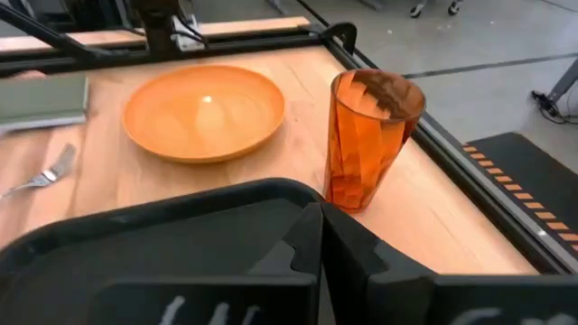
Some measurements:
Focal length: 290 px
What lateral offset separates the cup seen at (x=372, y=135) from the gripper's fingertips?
Right 0.062 m
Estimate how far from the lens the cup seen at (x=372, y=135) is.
0.261 m
